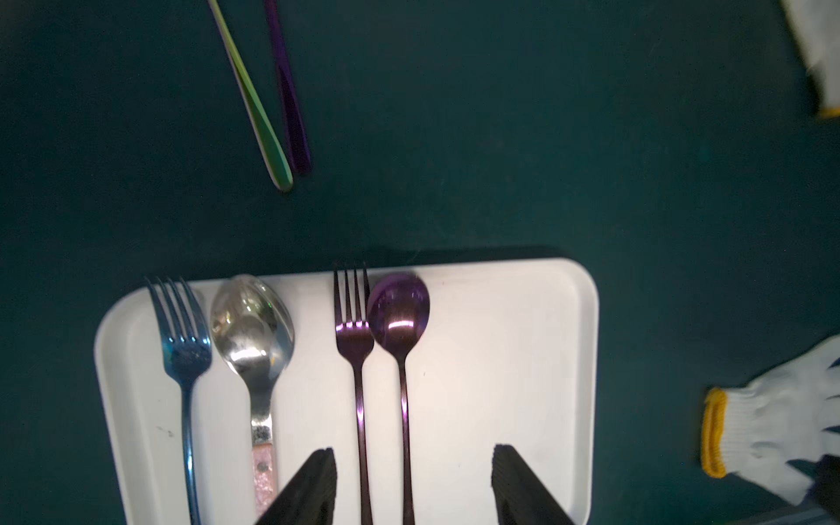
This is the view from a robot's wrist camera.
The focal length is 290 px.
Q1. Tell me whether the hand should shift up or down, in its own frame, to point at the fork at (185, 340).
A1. Down

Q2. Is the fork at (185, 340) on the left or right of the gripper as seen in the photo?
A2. Left

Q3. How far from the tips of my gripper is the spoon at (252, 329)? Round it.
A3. 12 cm

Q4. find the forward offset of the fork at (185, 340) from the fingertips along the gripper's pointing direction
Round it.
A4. 7 cm

